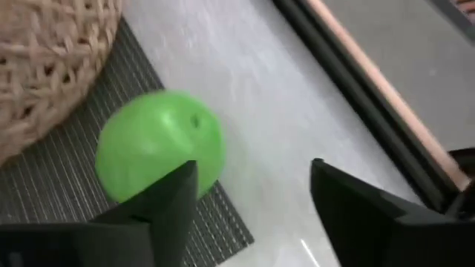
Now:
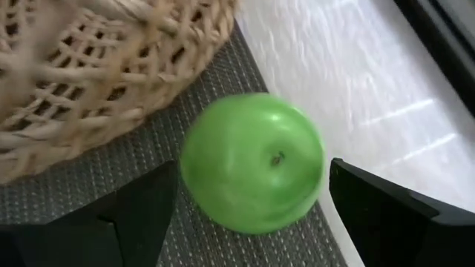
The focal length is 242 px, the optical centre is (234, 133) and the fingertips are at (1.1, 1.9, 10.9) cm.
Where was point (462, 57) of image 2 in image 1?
[324, 48]
